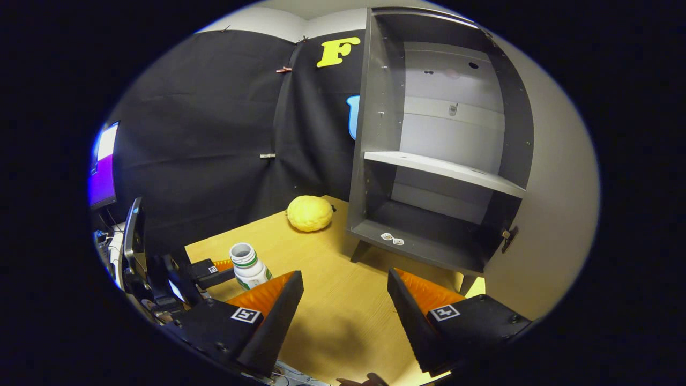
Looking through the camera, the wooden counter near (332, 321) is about 26.4cm away.
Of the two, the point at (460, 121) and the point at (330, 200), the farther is the point at (330, 200).
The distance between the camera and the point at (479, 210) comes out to 42.2cm.
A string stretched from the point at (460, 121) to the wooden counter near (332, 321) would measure 69.5cm.
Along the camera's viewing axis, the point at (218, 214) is 79.4cm out.
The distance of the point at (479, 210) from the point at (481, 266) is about 24.3cm.
